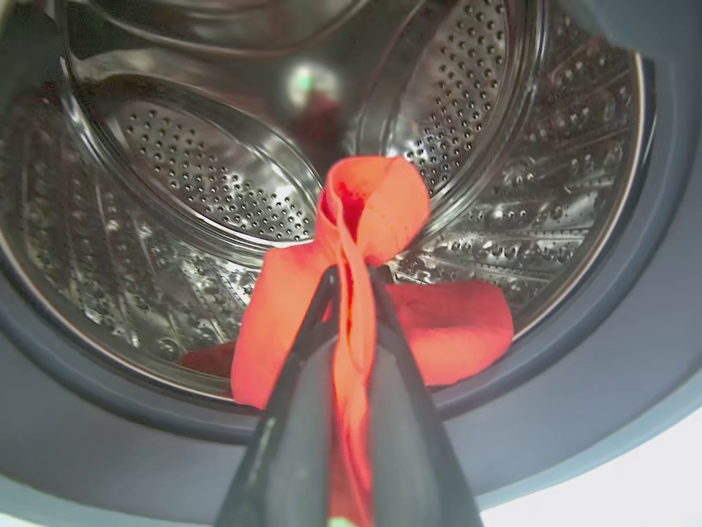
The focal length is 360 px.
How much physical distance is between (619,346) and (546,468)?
84mm

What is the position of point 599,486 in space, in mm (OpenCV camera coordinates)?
(170, 153, 241)

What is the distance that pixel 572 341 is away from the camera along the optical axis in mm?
239

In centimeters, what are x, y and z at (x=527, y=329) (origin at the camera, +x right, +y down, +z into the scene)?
(13.9, 5.3, 28.4)

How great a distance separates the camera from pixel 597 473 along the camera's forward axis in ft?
0.761

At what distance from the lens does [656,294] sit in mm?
184

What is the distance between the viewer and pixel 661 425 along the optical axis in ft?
0.587

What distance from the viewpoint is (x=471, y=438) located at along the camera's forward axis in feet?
0.832

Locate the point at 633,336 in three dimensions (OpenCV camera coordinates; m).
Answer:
(0.158, 0.041, 0.197)

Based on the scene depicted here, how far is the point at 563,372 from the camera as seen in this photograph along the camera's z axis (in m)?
0.236

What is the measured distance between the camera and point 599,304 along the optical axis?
0.225m

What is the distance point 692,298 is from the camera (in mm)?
163

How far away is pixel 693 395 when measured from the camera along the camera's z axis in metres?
0.164
